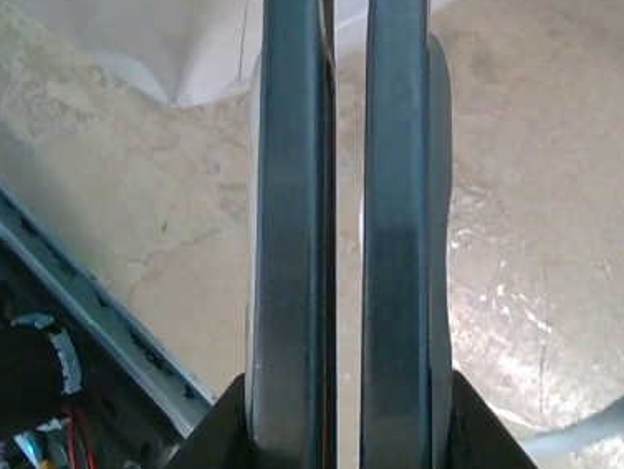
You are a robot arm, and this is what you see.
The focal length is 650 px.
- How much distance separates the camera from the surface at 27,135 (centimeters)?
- About 41.3 cm.
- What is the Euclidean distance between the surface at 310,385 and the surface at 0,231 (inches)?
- About 16.4 in.
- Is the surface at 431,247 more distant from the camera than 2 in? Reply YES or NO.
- YES.
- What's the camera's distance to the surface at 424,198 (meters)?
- About 0.078 m.
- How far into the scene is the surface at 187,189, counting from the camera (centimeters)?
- About 34.0 cm.
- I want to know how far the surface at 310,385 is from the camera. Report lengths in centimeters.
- About 7.8 cm.
